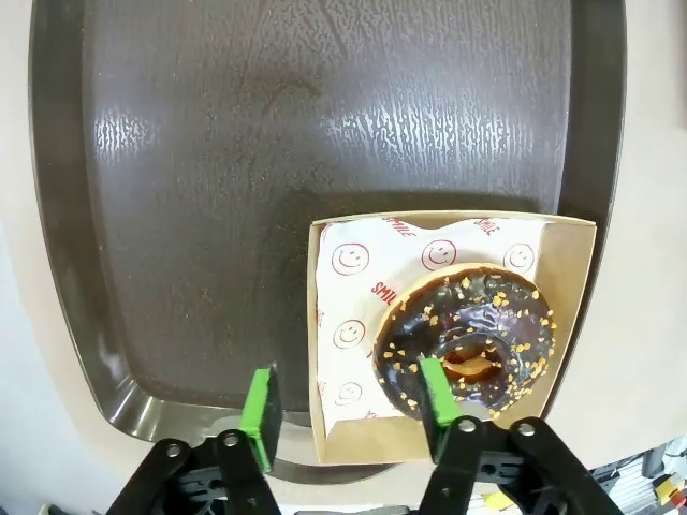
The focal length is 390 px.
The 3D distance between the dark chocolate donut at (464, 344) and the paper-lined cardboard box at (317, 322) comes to 71 mm.
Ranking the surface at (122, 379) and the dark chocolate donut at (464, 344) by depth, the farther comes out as the surface at (122, 379).
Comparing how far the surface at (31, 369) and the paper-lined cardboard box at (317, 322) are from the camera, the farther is the surface at (31, 369).
